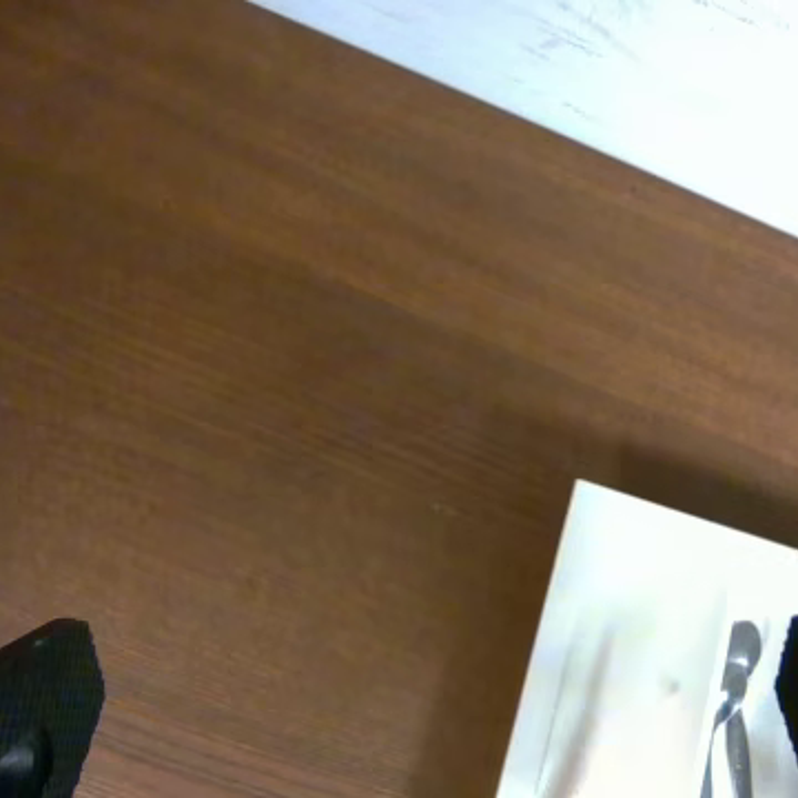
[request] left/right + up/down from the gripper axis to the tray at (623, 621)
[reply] right 9.9 centimetres, then down 21.3 centimetres
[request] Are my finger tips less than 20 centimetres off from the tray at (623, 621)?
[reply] no
